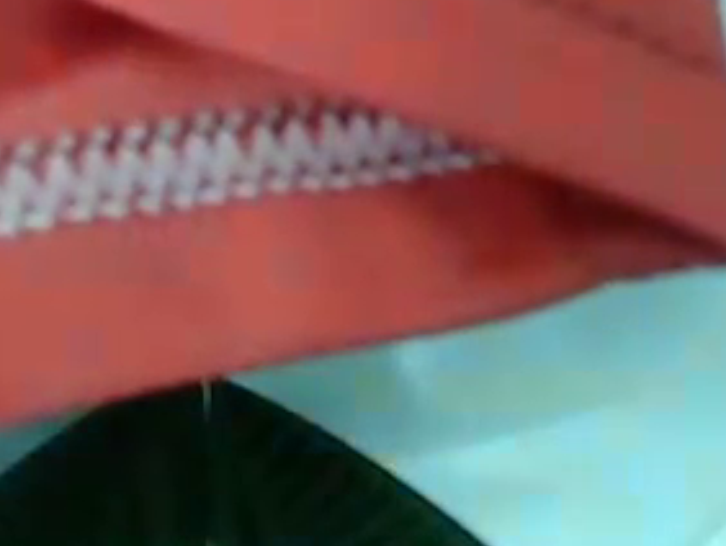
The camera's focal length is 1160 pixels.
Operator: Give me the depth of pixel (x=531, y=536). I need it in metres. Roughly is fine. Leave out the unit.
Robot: 0.13
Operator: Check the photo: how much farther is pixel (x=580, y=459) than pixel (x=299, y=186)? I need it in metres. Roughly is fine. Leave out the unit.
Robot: 0.05
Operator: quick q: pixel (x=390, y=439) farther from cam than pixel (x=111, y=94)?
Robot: yes
